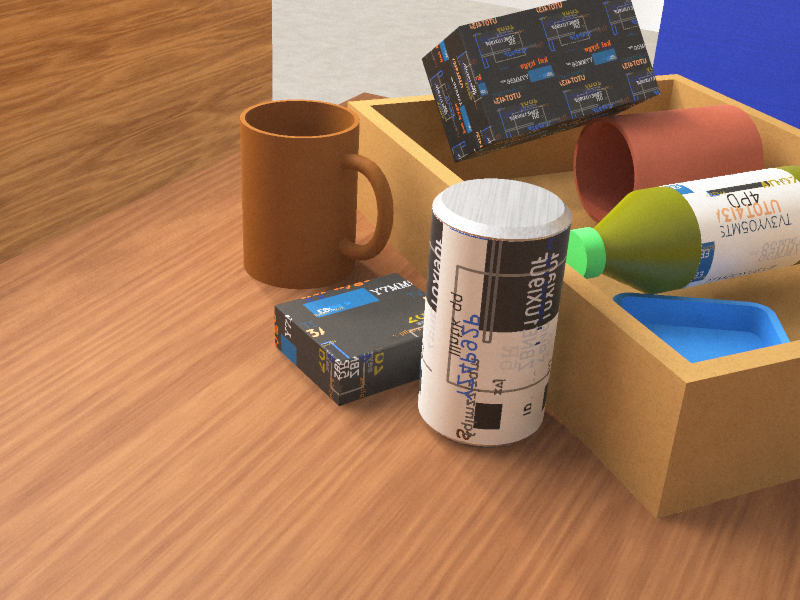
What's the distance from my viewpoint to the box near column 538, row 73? ~673 mm
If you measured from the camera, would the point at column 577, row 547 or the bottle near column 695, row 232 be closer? the point at column 577, row 547
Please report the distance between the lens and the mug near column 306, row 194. ~622 mm
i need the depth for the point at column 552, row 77 ~676 mm
